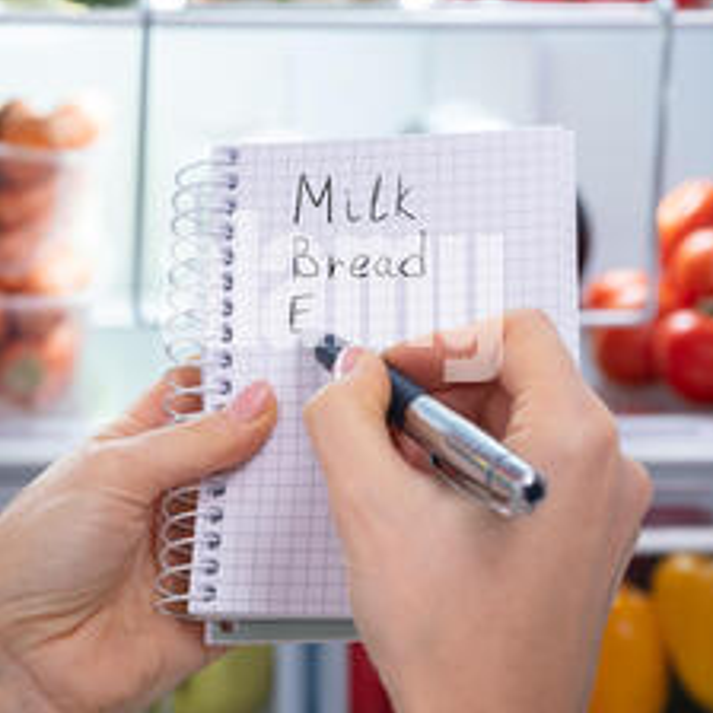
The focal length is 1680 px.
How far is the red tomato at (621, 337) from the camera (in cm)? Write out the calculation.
Edges: (618, 268), (622, 387)
True size ≈ 9.3 cm
Size in the image = √((622 - 618)² + (387 - 268)²) = 119 px
Distance from the camera = focal length · true size / size in the image = 1680 · 9.3 / 119 = 131.3 cm
